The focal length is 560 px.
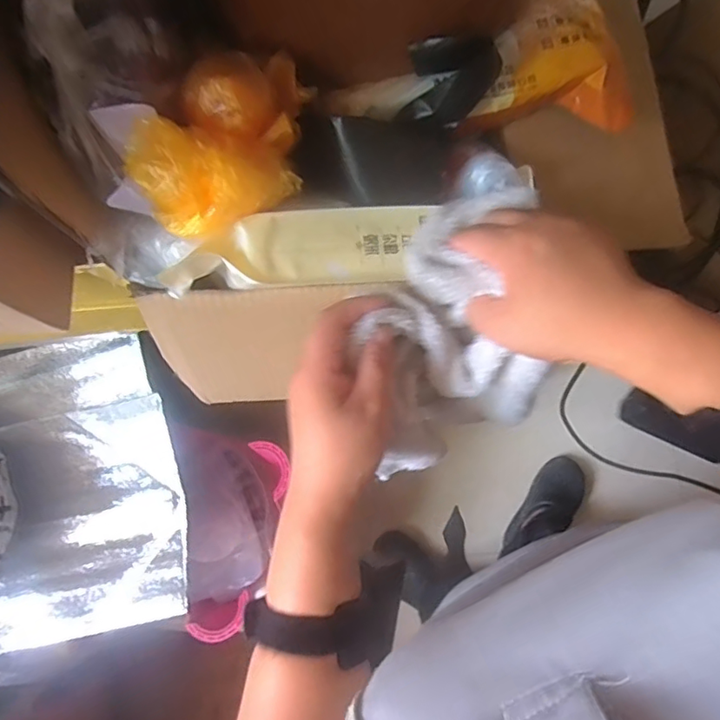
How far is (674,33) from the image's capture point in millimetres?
669

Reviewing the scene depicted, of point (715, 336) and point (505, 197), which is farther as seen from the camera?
point (505, 197)

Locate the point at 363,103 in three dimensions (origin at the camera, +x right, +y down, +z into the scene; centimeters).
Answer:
(0.3, -18.7, 40.8)

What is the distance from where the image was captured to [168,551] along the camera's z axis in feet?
2.431

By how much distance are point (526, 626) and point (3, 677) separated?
0.836 m

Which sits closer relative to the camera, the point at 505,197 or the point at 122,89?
the point at 122,89

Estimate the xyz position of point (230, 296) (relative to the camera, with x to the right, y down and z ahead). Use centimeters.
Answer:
(-10.1, -4.9, 43.7)

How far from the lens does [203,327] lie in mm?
458

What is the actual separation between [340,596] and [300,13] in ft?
1.327

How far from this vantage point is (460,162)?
43.2 cm

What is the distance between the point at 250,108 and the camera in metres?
0.351

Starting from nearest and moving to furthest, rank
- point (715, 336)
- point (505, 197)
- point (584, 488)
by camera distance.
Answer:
1. point (715, 336)
2. point (505, 197)
3. point (584, 488)

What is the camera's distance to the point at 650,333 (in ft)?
1.023

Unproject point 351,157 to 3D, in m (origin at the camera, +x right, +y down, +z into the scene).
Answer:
(-0.006, -0.140, 0.385)

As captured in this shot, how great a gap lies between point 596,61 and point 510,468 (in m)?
1.019

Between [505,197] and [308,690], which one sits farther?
[505,197]

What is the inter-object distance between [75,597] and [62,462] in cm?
17.5

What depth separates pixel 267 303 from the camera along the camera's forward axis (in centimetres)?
44.0

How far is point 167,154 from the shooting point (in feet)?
1.082

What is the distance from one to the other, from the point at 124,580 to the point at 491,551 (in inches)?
32.11

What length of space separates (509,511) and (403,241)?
102.3 centimetres

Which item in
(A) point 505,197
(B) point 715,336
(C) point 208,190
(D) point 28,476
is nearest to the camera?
(B) point 715,336

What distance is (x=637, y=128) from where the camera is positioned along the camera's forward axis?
0.454 m
